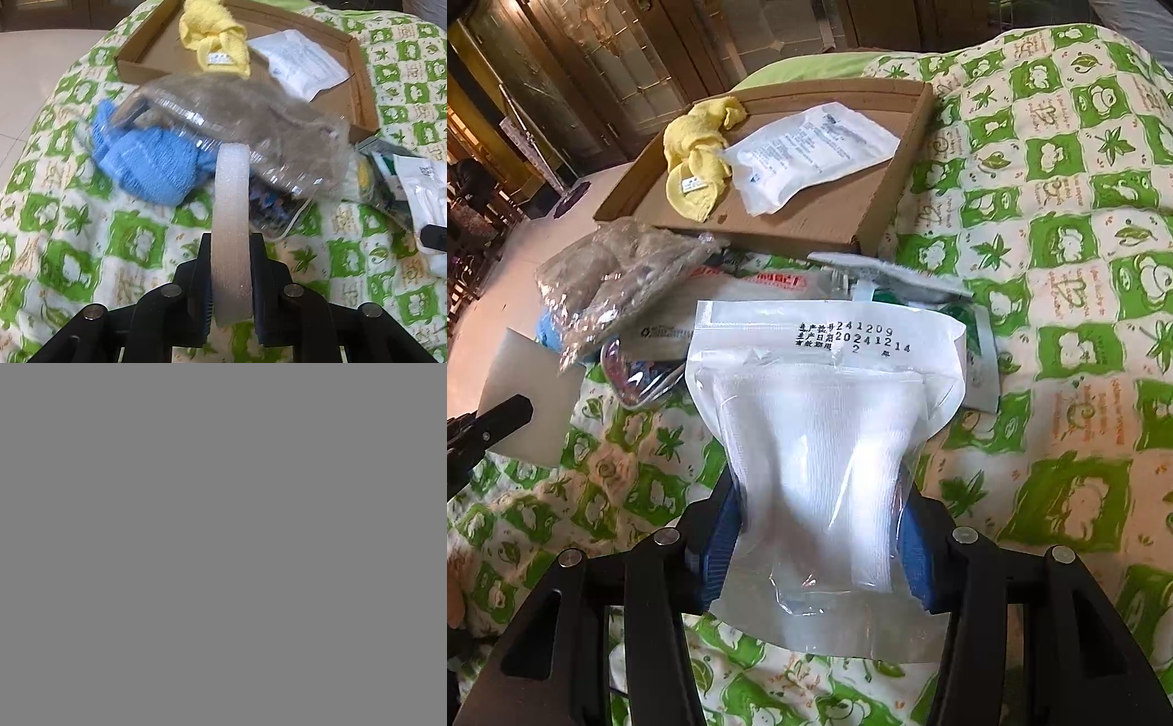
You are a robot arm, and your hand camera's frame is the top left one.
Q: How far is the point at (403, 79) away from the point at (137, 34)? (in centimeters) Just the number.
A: 37.9
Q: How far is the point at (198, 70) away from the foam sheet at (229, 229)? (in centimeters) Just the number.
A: 23.0
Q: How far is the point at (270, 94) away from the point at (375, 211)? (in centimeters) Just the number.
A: 16.9
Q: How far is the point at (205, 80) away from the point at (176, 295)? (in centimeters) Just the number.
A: 14.0
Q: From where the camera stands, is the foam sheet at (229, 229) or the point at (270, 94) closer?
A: foam sheet at (229, 229)
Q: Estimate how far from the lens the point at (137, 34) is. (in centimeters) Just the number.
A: 25.3
